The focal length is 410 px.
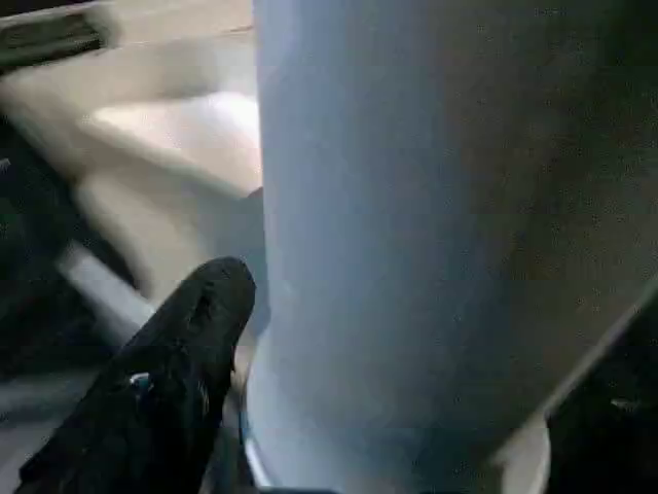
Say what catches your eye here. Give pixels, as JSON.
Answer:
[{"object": "upright leg", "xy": [410, 236]}]

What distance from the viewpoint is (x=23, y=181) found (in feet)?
0.66

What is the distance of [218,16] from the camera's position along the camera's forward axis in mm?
325

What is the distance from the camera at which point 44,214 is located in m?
0.18

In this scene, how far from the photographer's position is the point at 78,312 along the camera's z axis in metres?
0.15

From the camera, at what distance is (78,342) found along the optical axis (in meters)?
0.14

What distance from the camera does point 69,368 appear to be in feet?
0.43

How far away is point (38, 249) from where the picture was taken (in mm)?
167

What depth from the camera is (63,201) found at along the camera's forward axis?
0.625ft
